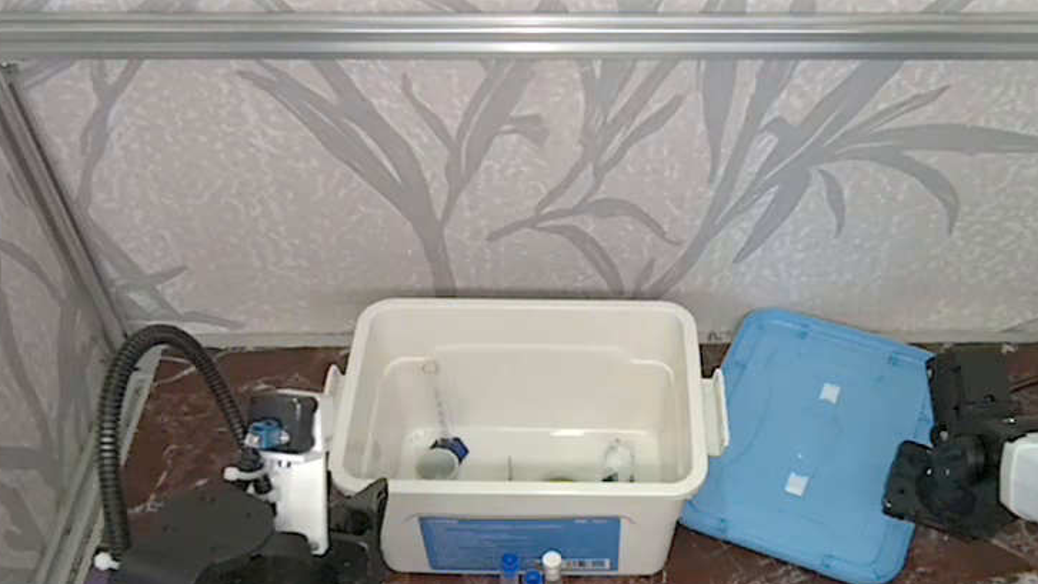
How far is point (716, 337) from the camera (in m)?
1.28
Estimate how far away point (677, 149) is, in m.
1.10
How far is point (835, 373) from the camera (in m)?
1.23
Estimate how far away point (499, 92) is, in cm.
104.6
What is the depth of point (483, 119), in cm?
106.5
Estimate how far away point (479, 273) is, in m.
1.22
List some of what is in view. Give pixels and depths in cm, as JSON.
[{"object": "test tube cork stopper", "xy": [551, 560], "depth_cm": 86.2}, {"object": "blue plastic bin lid", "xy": [818, 414], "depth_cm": 117.7}, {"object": "white plastic storage bin", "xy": [480, 436], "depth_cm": 113.8}]
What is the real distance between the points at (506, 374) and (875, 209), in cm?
45.2
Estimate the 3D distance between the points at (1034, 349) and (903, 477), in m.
0.42
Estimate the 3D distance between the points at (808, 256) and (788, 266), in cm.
2.5
